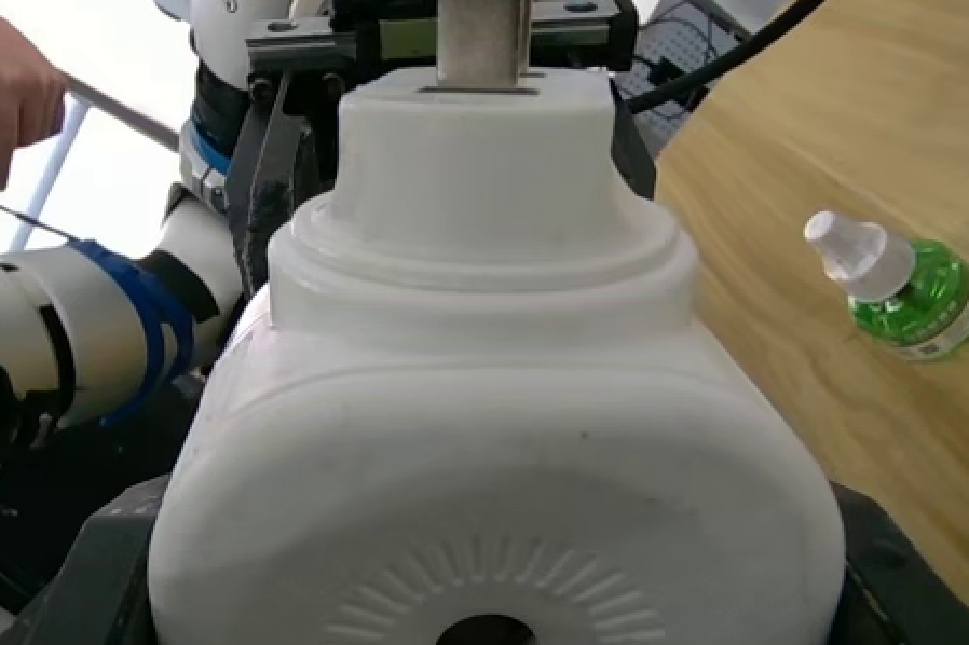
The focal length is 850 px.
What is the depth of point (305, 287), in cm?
6.8
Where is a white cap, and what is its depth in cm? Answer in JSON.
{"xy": [870, 259], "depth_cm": 33.5}
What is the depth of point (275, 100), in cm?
17.2
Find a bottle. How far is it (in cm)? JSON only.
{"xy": [918, 298], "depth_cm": 34.2}
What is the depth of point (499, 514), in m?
0.063
